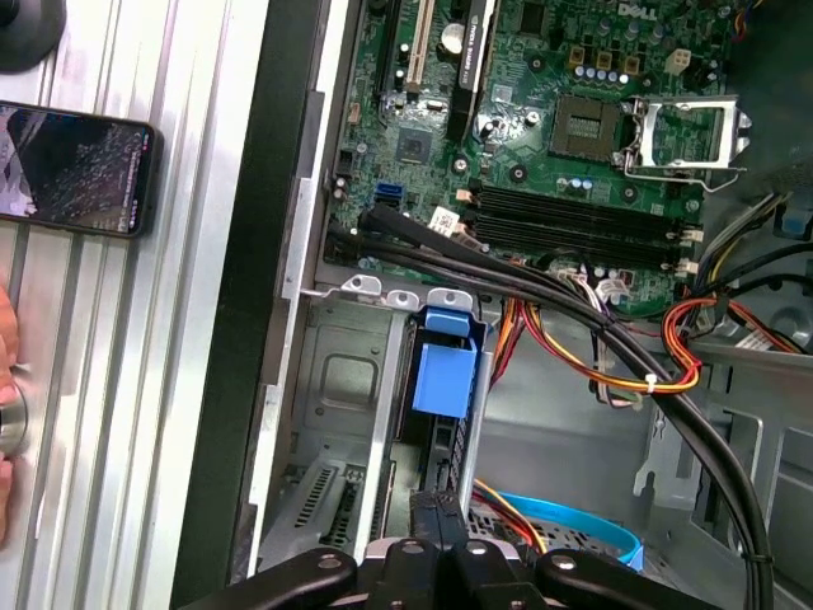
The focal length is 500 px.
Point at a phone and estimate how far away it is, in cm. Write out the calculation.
Position in the image: (70, 169)
Endpoints: (66, 226), (81, 113)
Span in the image = sqrt((81 - 66)**2 + (226 - 113)**2) = 114 px
Actual span ~ 7.7 cm
Distance from the camera = focal length * actual span / span in the image = 500 * 7.7 / 114 = 33.8 cm
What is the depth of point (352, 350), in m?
0.348
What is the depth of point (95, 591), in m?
0.350
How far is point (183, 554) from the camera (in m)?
0.175
